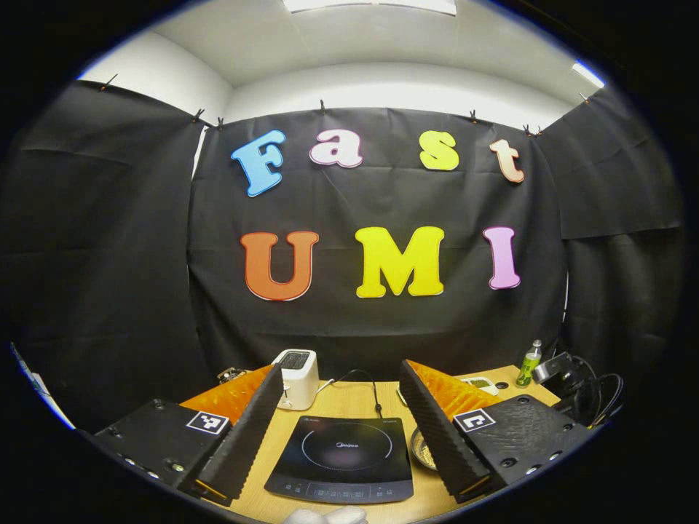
Operator: Calculate the distance from the surface at x=244, y=322 to the surface at x=486, y=124. Answer in a sentence.
Robot: The distance from the surface at x=244, y=322 to the surface at x=486, y=124 is 1553 mm.
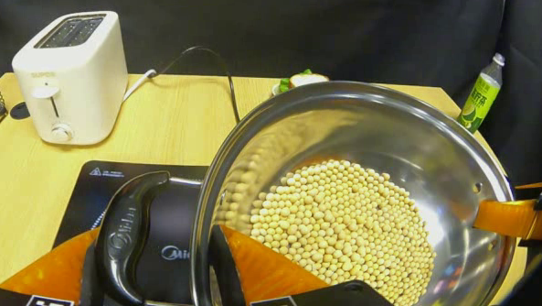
Operator: Calculate the distance from the surface at x=73, y=240 to the surface at x=174, y=148. Answer in a sentence.
Robot: The distance from the surface at x=73, y=240 to the surface at x=174, y=148 is 298 mm.
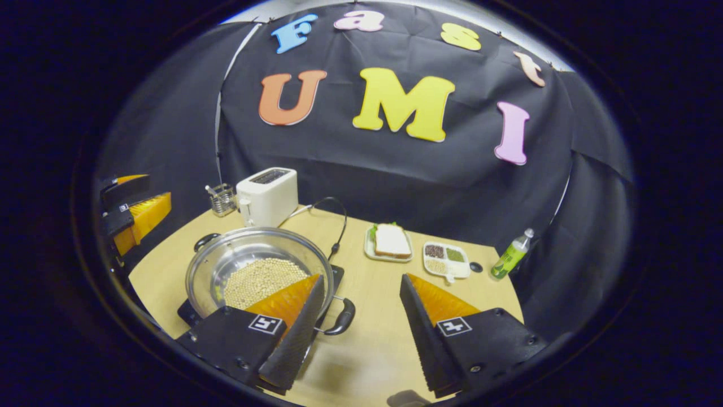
Operator: Calculate the distance from the surface at x=248, y=199 to the surface at x=226, y=159. Answer in a sentence.
Robot: The distance from the surface at x=248, y=199 to the surface at x=226, y=159 is 505 mm.
